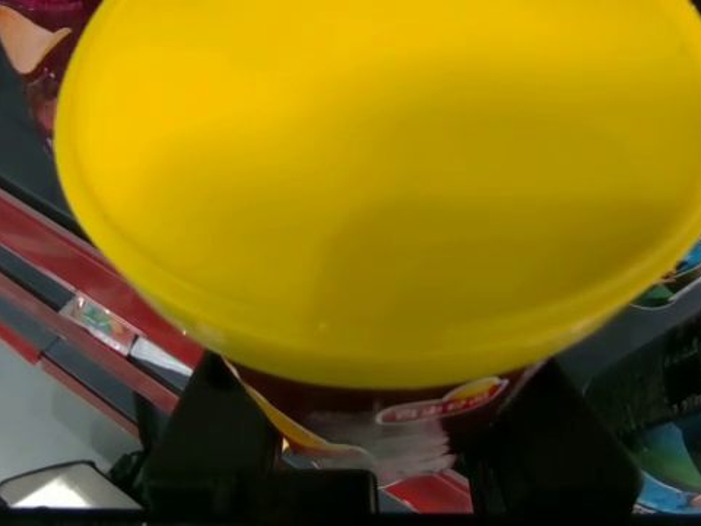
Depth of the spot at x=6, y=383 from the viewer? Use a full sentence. The distance from the camera to the spot at x=6, y=383 is 1061 mm.
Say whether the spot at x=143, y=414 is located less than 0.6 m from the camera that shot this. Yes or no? No.
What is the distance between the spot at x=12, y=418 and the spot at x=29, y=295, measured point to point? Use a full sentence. Measured point to point, the spot at x=12, y=418 and the spot at x=29, y=295 are 519 mm apart.
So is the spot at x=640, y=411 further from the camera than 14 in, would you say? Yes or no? No.
